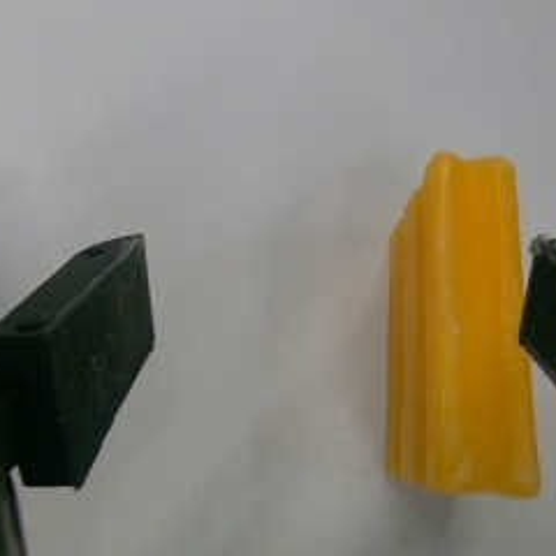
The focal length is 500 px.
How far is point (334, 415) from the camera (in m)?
0.205
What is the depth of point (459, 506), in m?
0.195
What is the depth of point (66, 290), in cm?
8.1
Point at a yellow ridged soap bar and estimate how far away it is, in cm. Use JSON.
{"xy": [459, 413], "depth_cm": 14.0}
